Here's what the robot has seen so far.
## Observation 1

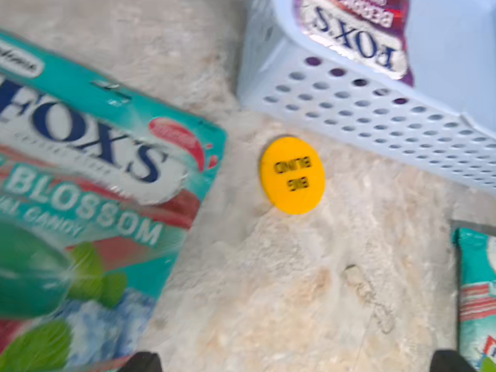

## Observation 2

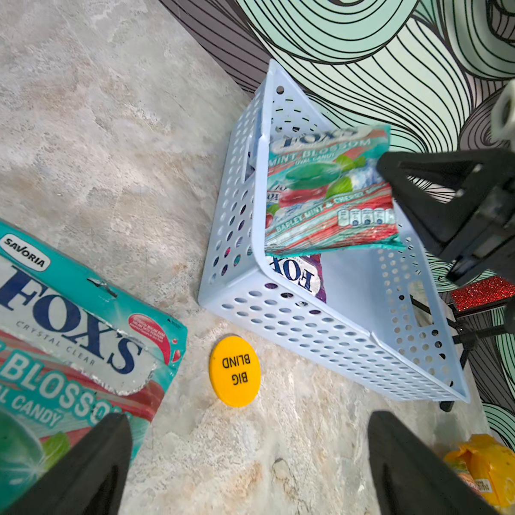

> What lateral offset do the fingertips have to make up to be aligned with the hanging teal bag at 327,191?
67 millimetres to the right
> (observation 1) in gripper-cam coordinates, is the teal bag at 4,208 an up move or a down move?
up
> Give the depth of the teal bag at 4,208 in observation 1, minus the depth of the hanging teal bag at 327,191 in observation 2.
-113 millimetres
